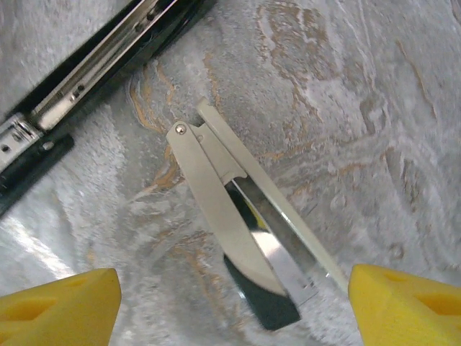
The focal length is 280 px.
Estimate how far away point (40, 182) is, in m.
0.18
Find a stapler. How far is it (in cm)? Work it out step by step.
Location: (271, 249)
Opposite edges: (184, 121), (304, 301)
Size in pixels = √((304 − 184)² + (301 − 121)²) = 216 px
Actual size ≈ 13.5 cm
Distance from the camera = focal length × actual size ÷ size in pixels = 280 × 13.5 ÷ 216 = 17.5 cm
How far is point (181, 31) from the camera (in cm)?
17.0
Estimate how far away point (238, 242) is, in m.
0.17
